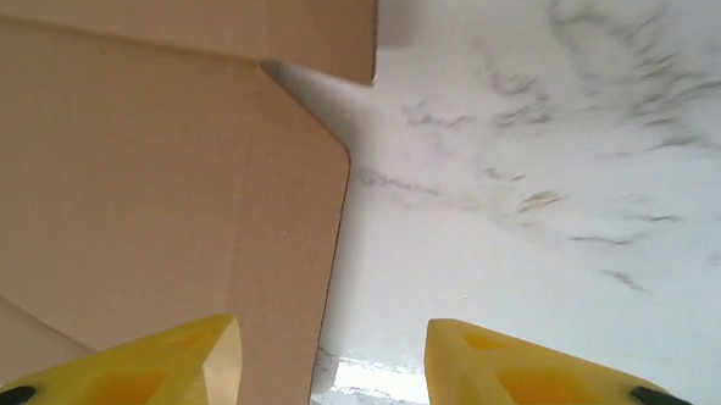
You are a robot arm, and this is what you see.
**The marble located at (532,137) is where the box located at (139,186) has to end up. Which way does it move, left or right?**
right

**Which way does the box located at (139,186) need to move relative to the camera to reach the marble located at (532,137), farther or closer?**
closer

